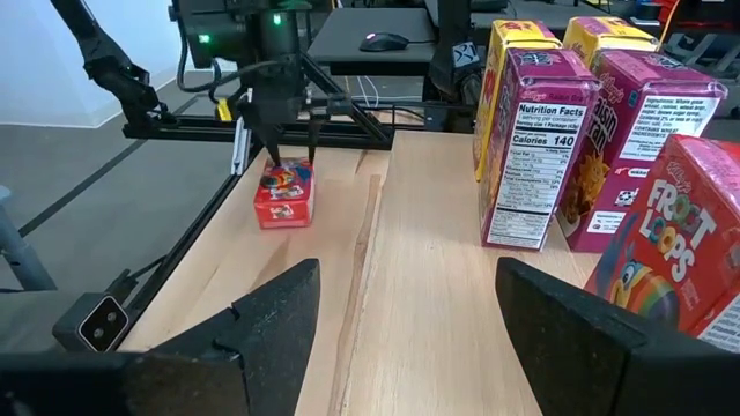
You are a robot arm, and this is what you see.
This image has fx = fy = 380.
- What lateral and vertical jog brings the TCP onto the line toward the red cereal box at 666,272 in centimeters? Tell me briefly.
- 9.4 centimeters right and 1.3 centimeters down should do it.
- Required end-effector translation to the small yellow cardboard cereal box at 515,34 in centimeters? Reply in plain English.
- 9.2 centimeters right, 8.0 centimeters up and 20.6 centimeters forward from the fingertips.
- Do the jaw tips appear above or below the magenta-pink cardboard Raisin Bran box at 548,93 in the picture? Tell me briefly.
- The jaw tips appear below the magenta-pink cardboard Raisin Bran box at 548,93 in the picture.
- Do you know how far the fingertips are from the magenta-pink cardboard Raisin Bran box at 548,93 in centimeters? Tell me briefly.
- 14.4 centimeters in a straight line.
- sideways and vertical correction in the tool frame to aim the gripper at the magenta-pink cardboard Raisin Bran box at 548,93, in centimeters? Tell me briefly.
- It's 8.1 centimeters right and 4.4 centimeters up.
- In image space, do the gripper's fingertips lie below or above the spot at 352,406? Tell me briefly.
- The gripper's fingertips appear above the spot at 352,406 in the image.
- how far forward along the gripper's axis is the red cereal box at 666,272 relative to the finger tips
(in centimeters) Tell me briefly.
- Something like 2.1 centimeters.
